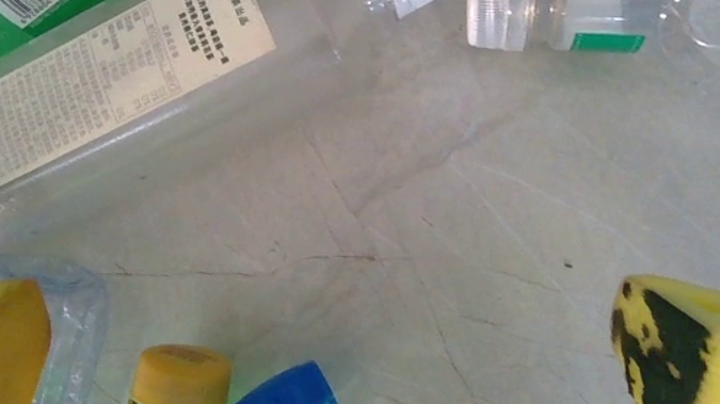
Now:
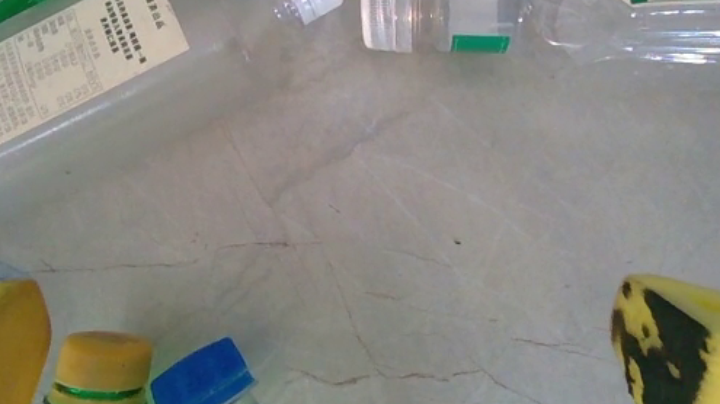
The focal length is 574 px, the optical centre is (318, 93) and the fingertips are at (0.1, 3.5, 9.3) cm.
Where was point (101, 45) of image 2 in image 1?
[179, 43]
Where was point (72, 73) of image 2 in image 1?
[148, 73]
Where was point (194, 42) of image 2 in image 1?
[280, 40]
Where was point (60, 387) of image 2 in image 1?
out of view
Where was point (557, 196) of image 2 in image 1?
[688, 217]
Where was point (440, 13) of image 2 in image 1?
[561, 7]
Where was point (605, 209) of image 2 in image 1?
out of view
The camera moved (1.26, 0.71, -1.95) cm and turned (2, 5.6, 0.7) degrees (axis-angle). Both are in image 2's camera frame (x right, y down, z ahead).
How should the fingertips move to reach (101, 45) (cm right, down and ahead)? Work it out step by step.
In image 1: (179, 43)
Lens distortion: small
Corrected for the turn = (179, 43) rotated by (-2, -5.6, -0.7) degrees = (118, 64)
Parallax in y = 64 - 45 = 19 px
Pixels from centre = 64 - 93 = -29 px
Depth = (focal length * move down - pixels from centre * move ahead) / parallax = (574 * 0.71 - (-29) * (-1.95)) / 19 = (407.54 - 56.55) / 19 = 350.99 / 19 = 18.5 cm
Right of the camera = (x - centre x) * depth / focal length = (101 - 318) * 18.5 / 574 = -7.0 cm
Down from the camera = (y - centre y) * depth / focal length = (45 - 93) * 18.5 / 574 = -1.5 cm
Offset = (right, down, depth) - fingertips = (-7.0, -1.5, 18.5) - (0.1, 3.5, 9.3) = (-7.1, -5.0, 9.2) cm
Between the fingers? no
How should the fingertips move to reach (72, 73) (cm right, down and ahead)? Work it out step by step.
In image 1: (148, 73)
Lens distortion: small
Corrected for the turn = (148, 73) rotated by (-2, -5.6, -0.7) degrees = (85, 95)
Parallax in y = 95 - 73 = 22 px
Pixels from centre = 95 - 93 = 2 px
Depth = (focal length * move down - pixels from centre * move ahead) / parallax = (574 * 0.71 - 2 * (-1.95)) / 22 = (407.54 - (-3.9)) / 22 = 411.44 / 22 = 18.7 cm
Right of the camera = (x - centre x) * depth / focal length = (72 - 318) * 18.7 / 574 = -8.0 cm
Down from the camera = (y - centre y) * depth / focal length = (73 - 93) * 18.7 / 574 = -0.7 cm
Offset = (right, down, depth) - fingertips = (-8.0, -0.7, 18.7) - (0.1, 3.5, 9.3) = (-8.1, -4.2, 9.4) cm
Between the fingers? no
